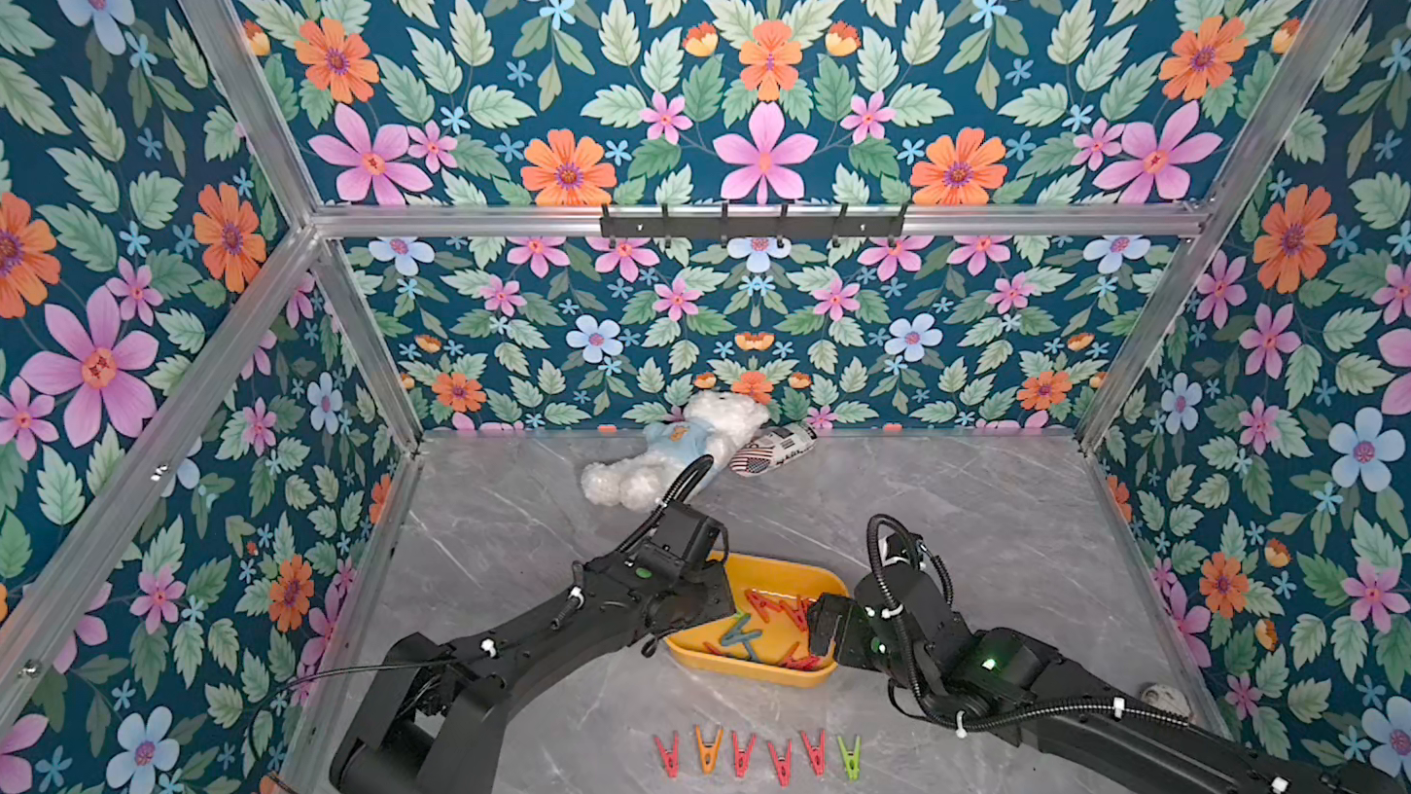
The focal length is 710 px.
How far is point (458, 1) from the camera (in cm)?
76.5
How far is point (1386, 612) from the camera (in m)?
0.732
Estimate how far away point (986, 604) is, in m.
1.022
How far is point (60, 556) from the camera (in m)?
0.598
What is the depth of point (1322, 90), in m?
0.798
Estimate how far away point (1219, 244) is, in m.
0.955
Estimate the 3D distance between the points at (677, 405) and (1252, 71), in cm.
85.6
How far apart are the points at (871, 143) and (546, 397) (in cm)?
64.1
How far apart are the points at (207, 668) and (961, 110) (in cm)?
109.4
